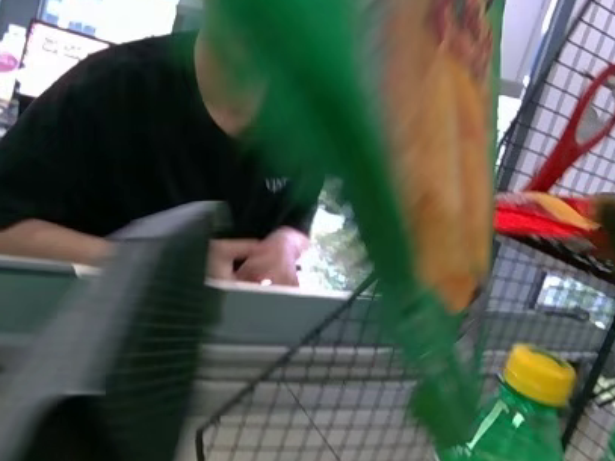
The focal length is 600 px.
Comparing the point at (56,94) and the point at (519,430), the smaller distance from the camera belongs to the point at (519,430).
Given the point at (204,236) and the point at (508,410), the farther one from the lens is the point at (508,410).
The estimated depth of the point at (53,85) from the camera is 855 mm.
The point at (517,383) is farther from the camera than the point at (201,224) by 155 mm.
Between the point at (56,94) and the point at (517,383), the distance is 770 mm.
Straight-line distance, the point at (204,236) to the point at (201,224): 2 mm.
